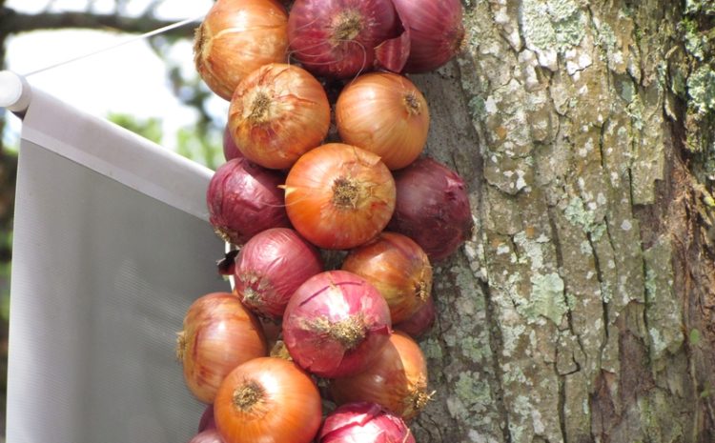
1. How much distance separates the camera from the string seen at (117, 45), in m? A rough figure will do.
The string seen at (117, 45) sits about 0.96 metres away.
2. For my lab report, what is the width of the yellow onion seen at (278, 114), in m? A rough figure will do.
About 0.07 metres, judging by the image.
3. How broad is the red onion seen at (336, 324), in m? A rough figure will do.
Maybe 0.07 metres.
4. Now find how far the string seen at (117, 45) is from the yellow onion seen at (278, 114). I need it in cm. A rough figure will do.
Estimated: 17 centimetres.
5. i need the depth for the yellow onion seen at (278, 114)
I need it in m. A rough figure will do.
About 0.86 metres from the camera.
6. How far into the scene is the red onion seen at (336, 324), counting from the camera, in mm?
Maybe 824 millimetres.
